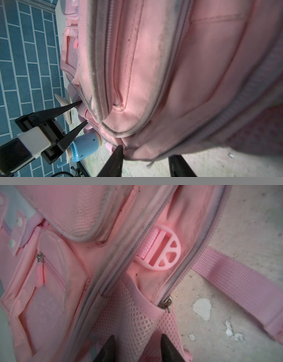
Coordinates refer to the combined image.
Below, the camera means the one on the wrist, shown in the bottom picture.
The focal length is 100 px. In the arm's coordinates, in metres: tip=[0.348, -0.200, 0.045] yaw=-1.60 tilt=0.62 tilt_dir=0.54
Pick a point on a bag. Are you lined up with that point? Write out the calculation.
Bag: pixel (76, 215)
Where the gripper would land if it went straight down: (136, 339)
Offset right in the picture ≈ -0.049 m
Offset up in the picture ≈ 0.108 m
Picture right, in the arm's axes = (cos(yaw), sin(yaw)) = (cos(-1.60), sin(-1.60)) = (-0.029, -1.000)
Picture up, in the arm's axes = (-sin(yaw), cos(yaw)) = (1.000, -0.029)
Move = offset right · picture right + offset up · picture up = -0.049 · (-0.029, -1.000) + 0.108 · (1.000, -0.029) = (0.109, 0.046) m
New position = tip + move = (0.348, -0.200) + (0.109, 0.046) = (0.457, -0.154) m
Length of the move = √(0.109² + 0.046²) = 0.118 m
Lined up (within 0.02 m)? 0.118 ≥ 0.02, so no
